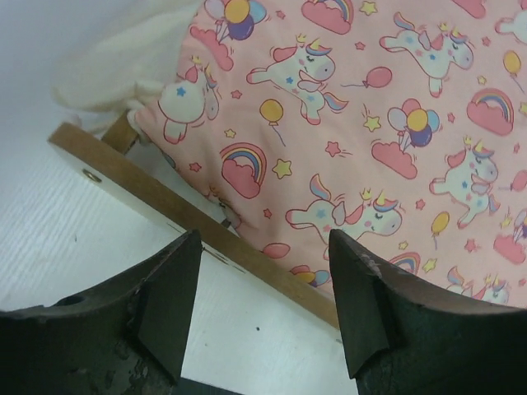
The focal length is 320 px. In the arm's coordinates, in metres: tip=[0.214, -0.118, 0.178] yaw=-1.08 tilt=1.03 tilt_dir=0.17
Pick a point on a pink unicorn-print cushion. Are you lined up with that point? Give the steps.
Pink unicorn-print cushion: pixel (368, 119)
Spot straight below the gripper: (234, 234)
Offset right in the image ≈ 0.102 m
Offset up in the image ≈ 0.079 m
Image right, in the arm's axes = (cos(yaw), sin(yaw)) = (cos(-1.08), sin(-1.08)) = (0.471, -0.882)
Image up, in the arm's axes = (-sin(yaw), cos(yaw)) = (0.882, 0.471)
Move = offset right * image right + offset up * image up = 0.102 * (0.471, -0.882) + 0.079 * (0.882, 0.471) = (0.118, -0.053) m
Goal = tip + move = (0.214, -0.118) + (0.118, -0.053) = (0.332, -0.171) m
Length of the move = sqrt(0.118^2 + (-0.053)^2) = 0.129 m
Lined up (within 0.02 m)? 0.129 >= 0.02, so no
